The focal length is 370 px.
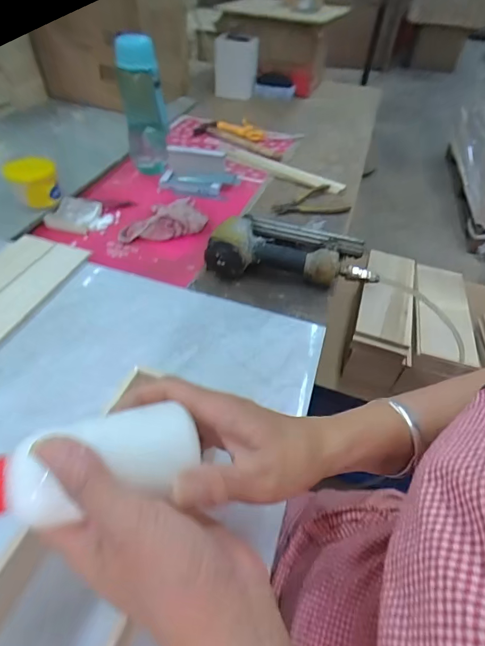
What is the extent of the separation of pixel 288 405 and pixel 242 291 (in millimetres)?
203

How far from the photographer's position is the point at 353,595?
300 mm

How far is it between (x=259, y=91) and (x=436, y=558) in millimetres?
1355

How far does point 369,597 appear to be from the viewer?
0.296 meters

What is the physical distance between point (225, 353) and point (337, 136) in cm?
87.1

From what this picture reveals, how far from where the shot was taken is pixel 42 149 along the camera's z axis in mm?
887

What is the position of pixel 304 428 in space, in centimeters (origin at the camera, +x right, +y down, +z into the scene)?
(4.3, 7.3, 25.7)

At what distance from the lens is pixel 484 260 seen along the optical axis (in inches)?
71.58

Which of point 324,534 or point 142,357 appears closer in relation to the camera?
point 324,534

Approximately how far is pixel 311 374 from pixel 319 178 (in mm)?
520

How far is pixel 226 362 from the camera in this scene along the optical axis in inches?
17.81

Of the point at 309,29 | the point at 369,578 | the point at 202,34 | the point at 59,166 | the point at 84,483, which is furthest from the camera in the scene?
the point at 202,34

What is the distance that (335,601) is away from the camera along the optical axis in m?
0.301

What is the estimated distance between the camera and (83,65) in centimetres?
95.1

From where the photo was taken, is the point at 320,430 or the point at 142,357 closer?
the point at 320,430

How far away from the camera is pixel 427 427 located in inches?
11.12

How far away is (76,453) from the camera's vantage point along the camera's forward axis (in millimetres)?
186

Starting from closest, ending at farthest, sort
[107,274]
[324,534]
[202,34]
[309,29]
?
1. [324,534]
2. [107,274]
3. [309,29]
4. [202,34]

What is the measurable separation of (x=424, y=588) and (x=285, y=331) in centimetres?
34.8

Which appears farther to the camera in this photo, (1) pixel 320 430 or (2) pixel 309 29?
(2) pixel 309 29

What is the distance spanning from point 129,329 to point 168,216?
234mm

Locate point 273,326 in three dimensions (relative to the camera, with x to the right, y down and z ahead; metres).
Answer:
(0.041, 0.005, 0.497)

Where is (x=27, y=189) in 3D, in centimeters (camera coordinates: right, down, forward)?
(-36.2, -22.5, 62.7)
